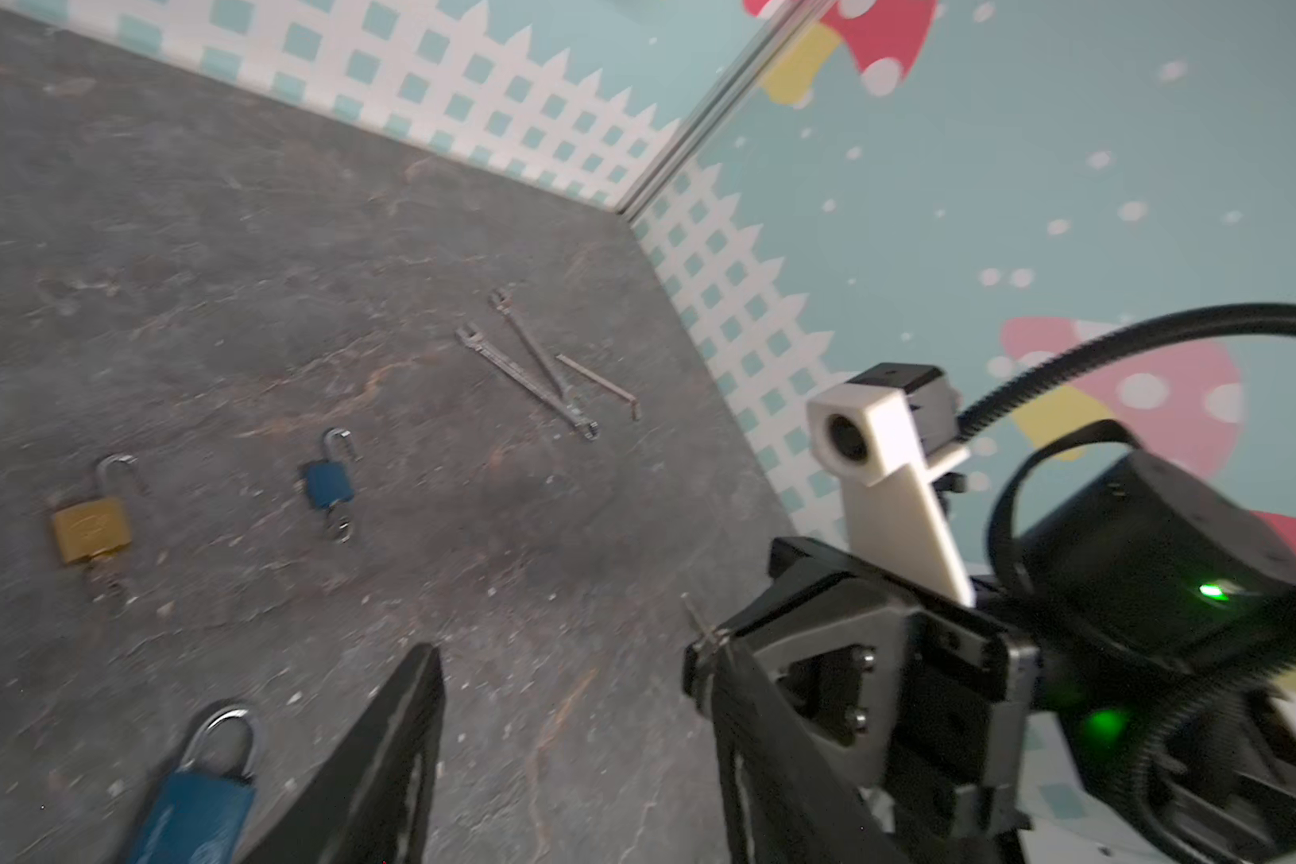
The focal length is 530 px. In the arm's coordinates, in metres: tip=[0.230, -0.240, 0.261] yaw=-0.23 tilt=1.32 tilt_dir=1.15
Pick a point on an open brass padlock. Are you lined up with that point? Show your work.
Open brass padlock: pixel (89, 532)
Spot straight below the gripper: (229, 843)
Gap right in the image ≈ -0.107 m
Gap up in the image ≈ 0.101 m
Image right, in the arm's axes = (cos(yaw), sin(yaw)) = (cos(-0.23), sin(-0.23)) = (0.974, -0.228)
Image up, in the arm's axes = (-sin(yaw), cos(yaw)) = (0.228, 0.974)
Move = gap right × image right + gap up × image up = -0.107 × (0.974, -0.228) + 0.101 × (0.228, 0.974) = (-0.081, 0.123) m
Goal = tip + move = (0.230, -0.240) + (-0.081, 0.123) = (0.149, -0.117) m
Distance to move = √((-0.081)² + 0.123²) = 0.147 m
Lined up (within 0.02 m)? 0.147 ≥ 0.02, so no
